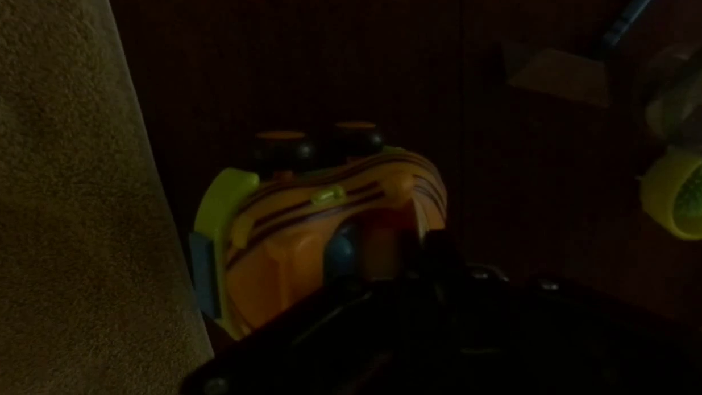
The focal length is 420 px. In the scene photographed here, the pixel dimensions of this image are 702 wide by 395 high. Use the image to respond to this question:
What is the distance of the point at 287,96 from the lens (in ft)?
0.711

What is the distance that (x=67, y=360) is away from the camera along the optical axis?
0.236m

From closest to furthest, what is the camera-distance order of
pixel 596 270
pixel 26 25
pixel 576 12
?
pixel 26 25, pixel 576 12, pixel 596 270

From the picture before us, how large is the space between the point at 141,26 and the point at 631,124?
0.927ft

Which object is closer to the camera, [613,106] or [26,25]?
[26,25]

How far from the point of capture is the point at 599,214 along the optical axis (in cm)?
28.6

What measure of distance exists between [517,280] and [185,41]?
25.5cm

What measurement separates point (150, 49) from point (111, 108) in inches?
1.32

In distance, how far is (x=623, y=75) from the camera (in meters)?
0.249

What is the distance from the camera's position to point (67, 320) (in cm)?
22.8

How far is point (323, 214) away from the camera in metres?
0.142

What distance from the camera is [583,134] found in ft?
0.849

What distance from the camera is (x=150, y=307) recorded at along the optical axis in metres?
0.236

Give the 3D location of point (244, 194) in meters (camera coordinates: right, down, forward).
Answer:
(-0.037, -0.001, 0.145)

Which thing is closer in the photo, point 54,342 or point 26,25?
point 26,25

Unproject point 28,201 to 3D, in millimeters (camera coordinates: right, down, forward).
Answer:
(-155, 2, 201)

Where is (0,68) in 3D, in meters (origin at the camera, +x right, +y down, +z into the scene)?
(-0.151, -0.055, 0.180)

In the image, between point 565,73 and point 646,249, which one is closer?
point 565,73

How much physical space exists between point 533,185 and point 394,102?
10.9cm

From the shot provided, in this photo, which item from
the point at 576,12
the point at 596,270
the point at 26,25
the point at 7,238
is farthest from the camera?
the point at 596,270

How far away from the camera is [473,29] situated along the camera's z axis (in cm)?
22.2

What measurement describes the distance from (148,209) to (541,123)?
228 millimetres

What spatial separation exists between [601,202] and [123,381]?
0.326m
